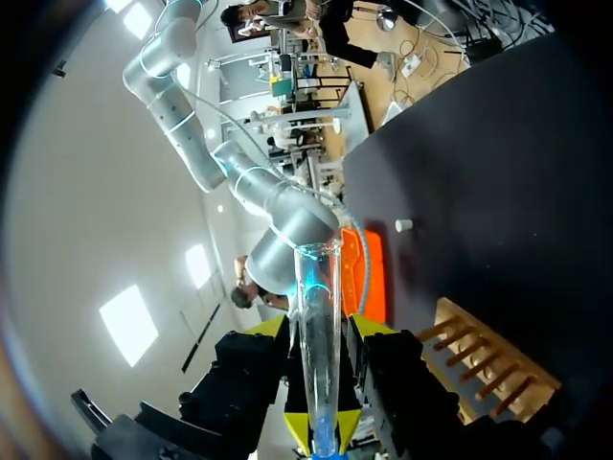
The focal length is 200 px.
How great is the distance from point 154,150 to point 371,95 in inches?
107.22

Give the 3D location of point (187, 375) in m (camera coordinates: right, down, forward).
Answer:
(-1.559, 1.633, 1.677)

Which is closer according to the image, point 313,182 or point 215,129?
point 313,182

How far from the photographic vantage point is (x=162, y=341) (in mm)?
1513

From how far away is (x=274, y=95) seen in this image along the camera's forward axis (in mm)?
2089

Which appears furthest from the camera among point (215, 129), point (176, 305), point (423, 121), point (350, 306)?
point (215, 129)

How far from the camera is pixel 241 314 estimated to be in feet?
13.62

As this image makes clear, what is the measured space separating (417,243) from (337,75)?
3.10 meters

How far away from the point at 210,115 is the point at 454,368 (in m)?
5.58

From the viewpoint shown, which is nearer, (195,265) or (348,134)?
(348,134)

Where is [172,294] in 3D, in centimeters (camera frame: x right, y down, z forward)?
(-179.0, 68.2, 201.4)

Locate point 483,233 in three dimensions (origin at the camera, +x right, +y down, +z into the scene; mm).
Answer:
(192, -8, 177)

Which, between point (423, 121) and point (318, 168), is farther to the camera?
point (318, 168)

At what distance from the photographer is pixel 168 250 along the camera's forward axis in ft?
6.92

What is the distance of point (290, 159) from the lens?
16.368 ft

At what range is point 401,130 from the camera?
0.29 metres

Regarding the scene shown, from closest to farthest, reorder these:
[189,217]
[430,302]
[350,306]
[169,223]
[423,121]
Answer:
[423,121] → [430,302] → [350,306] → [169,223] → [189,217]

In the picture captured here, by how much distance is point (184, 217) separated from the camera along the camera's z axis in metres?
2.68

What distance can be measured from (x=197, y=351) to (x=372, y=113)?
359.8 centimetres

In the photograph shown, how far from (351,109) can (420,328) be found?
2.35 metres

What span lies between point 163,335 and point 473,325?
2.51 metres

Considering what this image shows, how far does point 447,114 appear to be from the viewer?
0.18m

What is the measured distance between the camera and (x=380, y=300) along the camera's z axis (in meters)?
0.51
